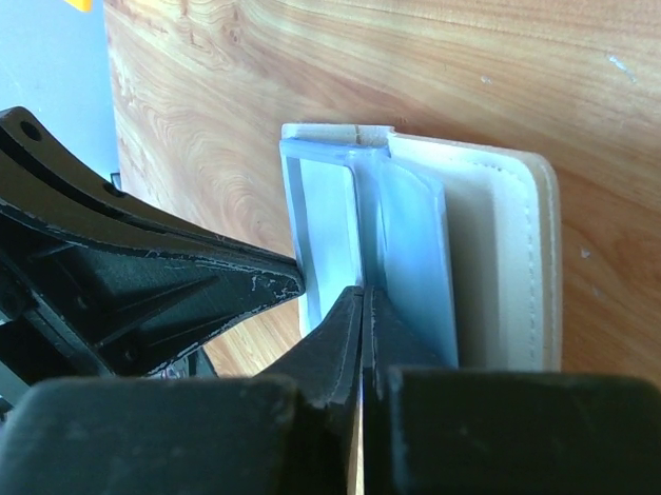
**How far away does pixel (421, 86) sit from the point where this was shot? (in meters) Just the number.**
0.133

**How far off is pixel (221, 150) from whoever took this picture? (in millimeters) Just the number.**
290

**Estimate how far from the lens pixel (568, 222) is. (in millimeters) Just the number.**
101

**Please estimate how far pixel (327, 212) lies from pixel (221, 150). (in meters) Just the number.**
0.150

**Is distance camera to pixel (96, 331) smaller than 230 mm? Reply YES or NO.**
YES

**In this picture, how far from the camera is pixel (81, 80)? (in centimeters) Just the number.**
62.0

